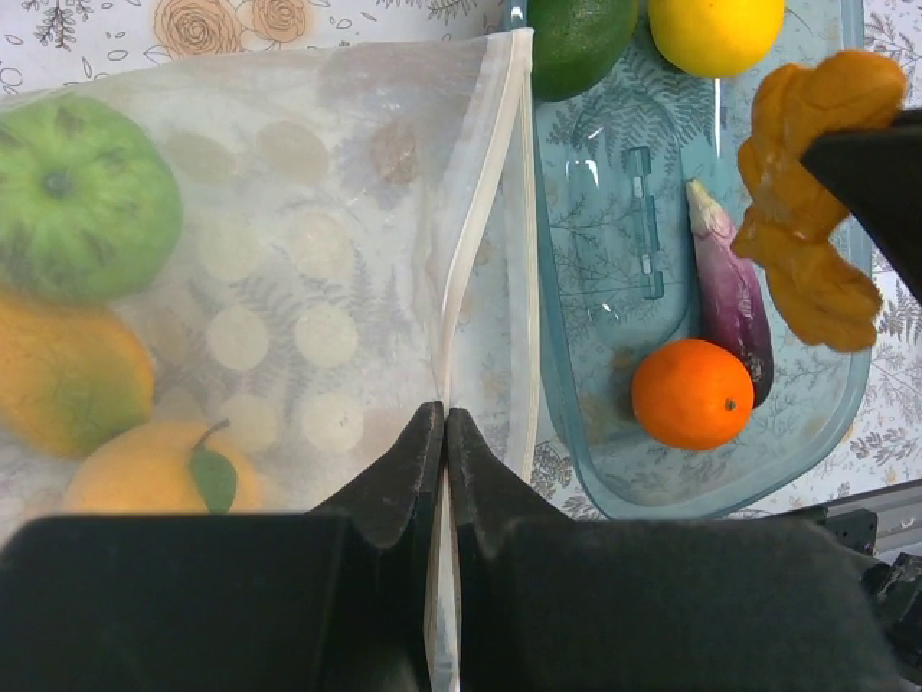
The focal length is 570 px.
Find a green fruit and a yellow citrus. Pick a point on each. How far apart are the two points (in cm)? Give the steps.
Green fruit: at (91, 205), depth ≈ 22.3 cm
Yellow citrus: at (709, 36), depth ≈ 33.4 cm
Offset in the image plane ≈ 32.5 cm
Depth offset = 33.4 − 22.3 = 11.1 cm
Distance = √(offset in the image plane² + depth offset²) = √(32.5² + 11.1²) = 34.3 cm
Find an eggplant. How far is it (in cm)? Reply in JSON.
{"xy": [735, 320], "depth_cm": 39.7}
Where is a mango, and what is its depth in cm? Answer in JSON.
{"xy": [75, 368], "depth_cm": 22.5}
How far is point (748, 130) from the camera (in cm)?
42.2
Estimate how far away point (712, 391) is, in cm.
35.5
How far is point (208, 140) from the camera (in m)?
0.279
